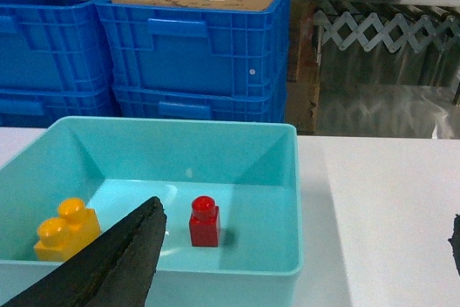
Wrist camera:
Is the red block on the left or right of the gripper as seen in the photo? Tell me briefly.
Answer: Left for the red block.
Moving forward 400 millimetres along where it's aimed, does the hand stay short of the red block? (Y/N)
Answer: N
